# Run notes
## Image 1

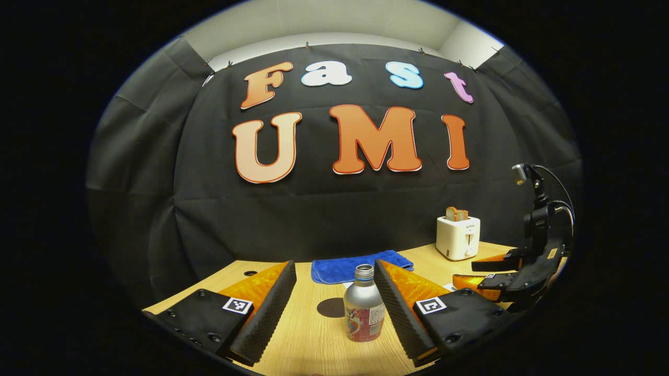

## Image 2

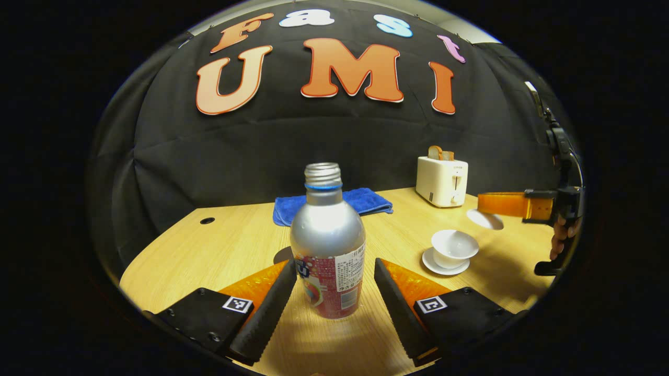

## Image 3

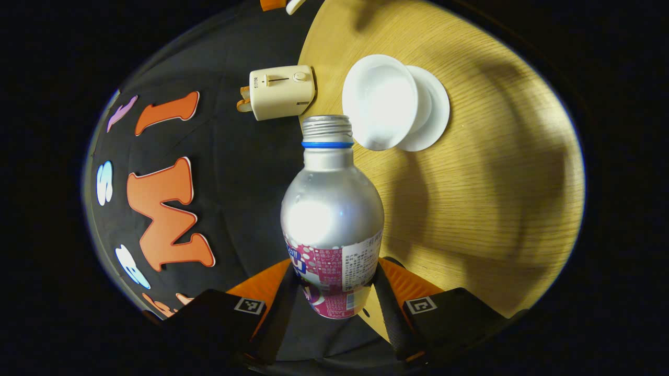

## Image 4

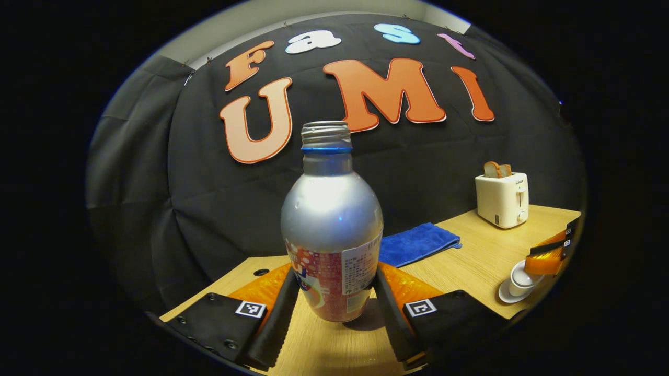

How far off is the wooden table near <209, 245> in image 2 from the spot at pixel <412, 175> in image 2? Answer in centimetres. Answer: 77 cm
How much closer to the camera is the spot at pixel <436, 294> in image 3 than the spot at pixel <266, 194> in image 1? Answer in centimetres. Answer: 54 cm
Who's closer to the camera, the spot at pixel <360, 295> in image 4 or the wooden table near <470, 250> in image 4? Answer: The spot at pixel <360, 295> in image 4
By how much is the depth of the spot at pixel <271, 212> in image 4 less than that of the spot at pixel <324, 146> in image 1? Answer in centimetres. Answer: 12 cm
